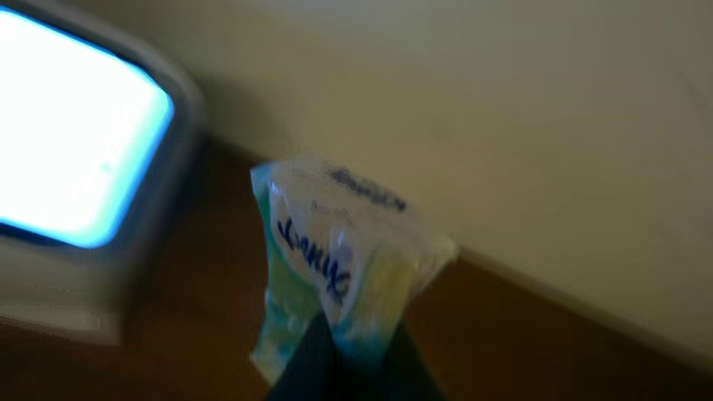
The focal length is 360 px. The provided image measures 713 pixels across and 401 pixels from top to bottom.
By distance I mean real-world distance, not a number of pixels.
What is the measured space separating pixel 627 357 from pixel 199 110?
42.3cm

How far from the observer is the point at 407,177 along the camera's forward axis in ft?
0.80

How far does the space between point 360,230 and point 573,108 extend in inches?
5.82

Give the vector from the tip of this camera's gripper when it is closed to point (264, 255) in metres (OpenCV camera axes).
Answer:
(-0.057, 0.001, 0.137)

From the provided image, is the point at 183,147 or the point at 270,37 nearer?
the point at 270,37

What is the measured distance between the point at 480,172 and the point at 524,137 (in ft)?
0.12

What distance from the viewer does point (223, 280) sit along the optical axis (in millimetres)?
217

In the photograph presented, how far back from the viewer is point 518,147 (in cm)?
19.9

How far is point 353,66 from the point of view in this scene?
179 millimetres

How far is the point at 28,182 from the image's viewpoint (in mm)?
138

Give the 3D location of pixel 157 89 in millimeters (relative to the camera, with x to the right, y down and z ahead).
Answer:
(-85, -48, 156)

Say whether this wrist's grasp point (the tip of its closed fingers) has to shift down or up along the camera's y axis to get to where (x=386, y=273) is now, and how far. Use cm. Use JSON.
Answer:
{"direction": "up", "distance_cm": 2.0}

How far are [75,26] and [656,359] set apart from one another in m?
0.51

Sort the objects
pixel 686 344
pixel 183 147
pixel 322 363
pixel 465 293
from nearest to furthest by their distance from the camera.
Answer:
pixel 322 363 < pixel 183 147 < pixel 465 293 < pixel 686 344

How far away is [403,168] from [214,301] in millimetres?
142

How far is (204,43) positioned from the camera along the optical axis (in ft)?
0.62

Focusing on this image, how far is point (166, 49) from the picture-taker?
0.20 metres

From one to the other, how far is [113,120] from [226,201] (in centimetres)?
9.6

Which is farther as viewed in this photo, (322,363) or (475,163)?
(475,163)

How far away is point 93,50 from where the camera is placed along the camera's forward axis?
5.84 inches

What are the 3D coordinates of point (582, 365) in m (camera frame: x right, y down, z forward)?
(0.196, 0.143, 0.307)

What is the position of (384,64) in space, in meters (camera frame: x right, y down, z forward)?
(0.015, -0.065, 0.174)

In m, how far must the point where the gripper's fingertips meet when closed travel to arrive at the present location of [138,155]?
0.12

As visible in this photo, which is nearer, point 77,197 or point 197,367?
point 77,197

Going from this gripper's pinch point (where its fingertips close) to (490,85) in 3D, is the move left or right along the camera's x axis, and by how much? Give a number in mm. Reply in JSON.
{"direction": "right", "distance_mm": 65}

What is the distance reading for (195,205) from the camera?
0.23m

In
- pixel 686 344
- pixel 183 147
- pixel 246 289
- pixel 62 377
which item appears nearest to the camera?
pixel 62 377
